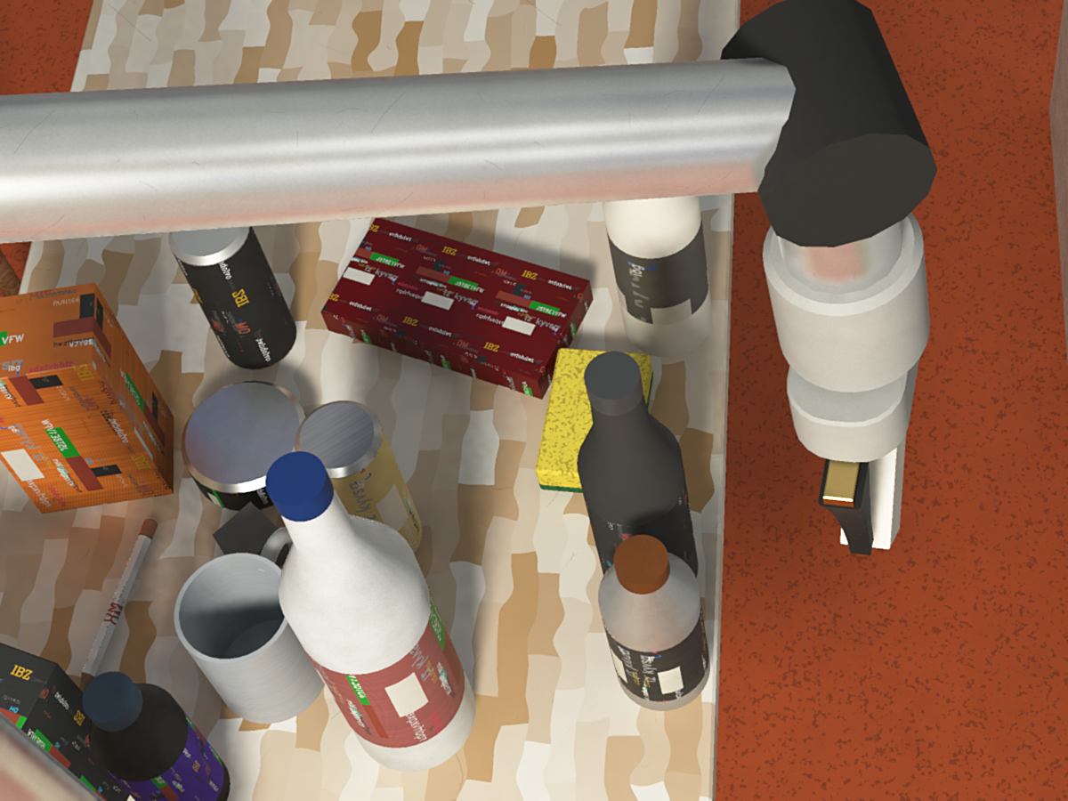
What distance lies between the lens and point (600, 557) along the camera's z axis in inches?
46.41

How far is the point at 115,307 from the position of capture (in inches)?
54.47

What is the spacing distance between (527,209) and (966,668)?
1008mm

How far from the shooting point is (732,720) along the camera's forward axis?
215.5cm

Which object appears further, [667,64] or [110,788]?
[110,788]

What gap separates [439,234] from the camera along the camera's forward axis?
1.38 meters

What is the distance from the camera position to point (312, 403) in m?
1.32

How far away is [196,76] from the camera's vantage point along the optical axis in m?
1.49

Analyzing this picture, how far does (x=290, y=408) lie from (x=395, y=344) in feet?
0.29

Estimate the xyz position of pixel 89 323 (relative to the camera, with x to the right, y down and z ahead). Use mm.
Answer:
(-269, -47, 1172)

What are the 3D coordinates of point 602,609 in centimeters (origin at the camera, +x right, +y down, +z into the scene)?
(3.8, 11.8, 109.3)

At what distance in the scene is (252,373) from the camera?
52.66 inches

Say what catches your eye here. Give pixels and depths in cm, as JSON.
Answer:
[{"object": "pencil", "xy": [117, 602], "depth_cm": 124.9}, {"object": "mug", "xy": [238, 627], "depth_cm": 122.3}]

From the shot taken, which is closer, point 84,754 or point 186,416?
point 84,754

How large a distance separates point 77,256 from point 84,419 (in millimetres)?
241

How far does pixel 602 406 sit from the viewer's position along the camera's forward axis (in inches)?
40.31

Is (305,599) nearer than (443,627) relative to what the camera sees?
Yes

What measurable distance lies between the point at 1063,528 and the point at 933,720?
0.28m
